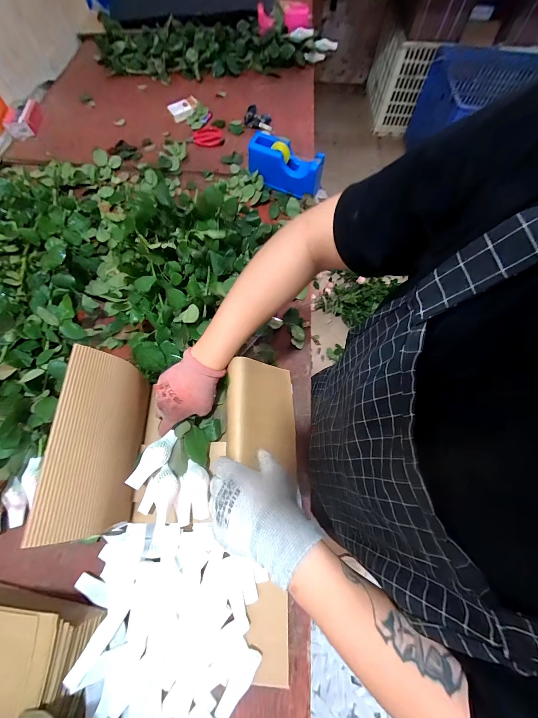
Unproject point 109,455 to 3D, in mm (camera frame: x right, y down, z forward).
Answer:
(-210, 127, 369)

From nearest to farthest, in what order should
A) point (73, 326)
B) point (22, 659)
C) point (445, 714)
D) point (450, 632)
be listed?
1. point (450, 632)
2. point (445, 714)
3. point (22, 659)
4. point (73, 326)

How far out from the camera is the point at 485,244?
157 mm

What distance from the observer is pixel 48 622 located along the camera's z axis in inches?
13.68

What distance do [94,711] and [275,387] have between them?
0.48 meters

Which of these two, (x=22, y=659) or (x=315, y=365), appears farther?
(x=315, y=365)

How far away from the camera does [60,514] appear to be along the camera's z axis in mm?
294

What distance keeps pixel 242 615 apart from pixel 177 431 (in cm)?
29.2

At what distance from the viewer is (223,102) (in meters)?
1.10

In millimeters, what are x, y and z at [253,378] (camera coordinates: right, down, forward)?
(-21, 27, 397)

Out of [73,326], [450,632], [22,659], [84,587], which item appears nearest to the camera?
[450,632]

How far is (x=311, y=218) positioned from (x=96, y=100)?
49.07 inches

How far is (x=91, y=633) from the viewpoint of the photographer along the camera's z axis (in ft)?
1.27

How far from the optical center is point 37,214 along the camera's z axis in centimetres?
69.6

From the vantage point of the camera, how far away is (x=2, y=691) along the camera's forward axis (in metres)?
0.33

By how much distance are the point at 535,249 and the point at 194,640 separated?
22.59 inches

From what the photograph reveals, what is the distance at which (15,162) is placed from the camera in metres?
0.85

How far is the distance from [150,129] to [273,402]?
1.18 meters

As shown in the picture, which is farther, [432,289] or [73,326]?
[73,326]

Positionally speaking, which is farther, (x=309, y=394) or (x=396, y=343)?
(x=309, y=394)

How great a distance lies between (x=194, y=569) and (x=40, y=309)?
528 millimetres

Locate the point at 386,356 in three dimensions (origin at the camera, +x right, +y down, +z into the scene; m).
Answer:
(0.093, -0.002, 0.220)

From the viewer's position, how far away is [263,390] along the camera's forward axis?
0.40 meters
